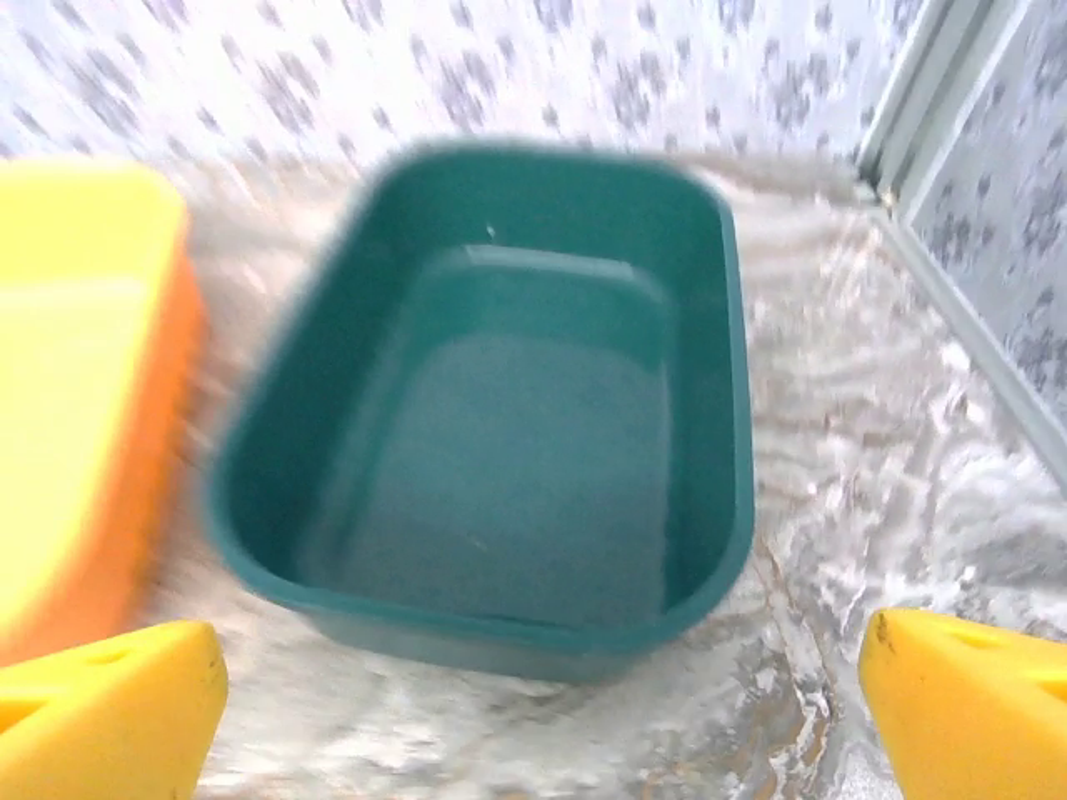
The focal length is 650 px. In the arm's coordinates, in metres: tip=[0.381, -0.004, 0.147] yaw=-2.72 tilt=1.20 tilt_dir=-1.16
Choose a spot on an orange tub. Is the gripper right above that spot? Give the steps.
Orange tub: pixel (67, 384)
Spot straight below the gripper: below the picture
Gap right in the picture ≈ -0.210 m
Gap up in the picture ≈ 0.171 m
Picture right, in the arm's axes = (cos(yaw), sin(yaw)) = (cos(-2.72), sin(-2.72)) = (-0.912, -0.409)
Picture up, in the arm's axes = (-sin(yaw), cos(yaw)) = (0.409, -0.912)
Move = gap right · picture right + gap up · picture up = -0.210 · (-0.912, -0.409) + 0.171 · (0.409, -0.912) = (0.261, -0.070) m
Goal = tip + move = (0.381, -0.004) + (0.261, -0.070) = (0.642, -0.074) m
Distance to move = √(0.261² + (-0.070)²) = 0.270 m
Lined up (within 0.02 m)? 0.270 ≥ 0.02, so no
